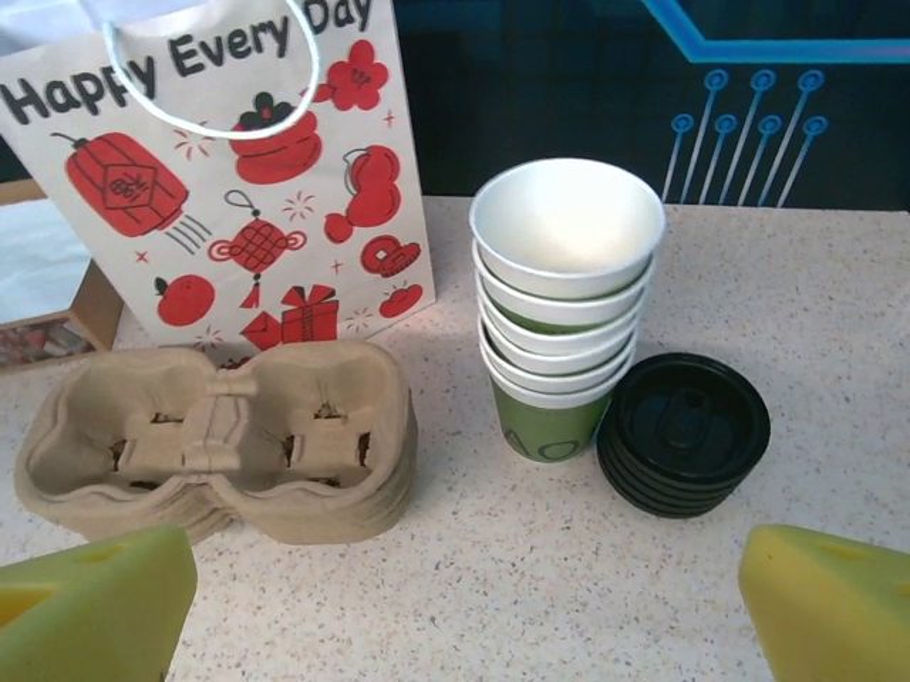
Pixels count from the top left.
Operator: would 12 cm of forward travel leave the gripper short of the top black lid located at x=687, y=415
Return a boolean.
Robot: true
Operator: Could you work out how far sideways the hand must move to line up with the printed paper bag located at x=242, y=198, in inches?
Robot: left: 5.3 in
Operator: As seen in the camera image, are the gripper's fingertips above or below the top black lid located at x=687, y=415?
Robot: below
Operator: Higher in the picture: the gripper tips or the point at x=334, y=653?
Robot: the gripper tips
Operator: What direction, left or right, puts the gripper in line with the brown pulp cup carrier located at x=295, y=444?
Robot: left
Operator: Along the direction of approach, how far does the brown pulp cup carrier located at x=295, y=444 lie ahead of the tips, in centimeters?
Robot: 21.2 cm
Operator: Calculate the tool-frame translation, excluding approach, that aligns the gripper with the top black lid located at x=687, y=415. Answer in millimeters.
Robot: right: 142 mm; down: 121 mm
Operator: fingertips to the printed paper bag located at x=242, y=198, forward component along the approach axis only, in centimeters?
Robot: 27.8 cm
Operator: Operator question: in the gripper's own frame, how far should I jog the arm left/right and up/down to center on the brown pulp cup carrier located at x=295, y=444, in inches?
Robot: left: 4.0 in; down: 5.2 in
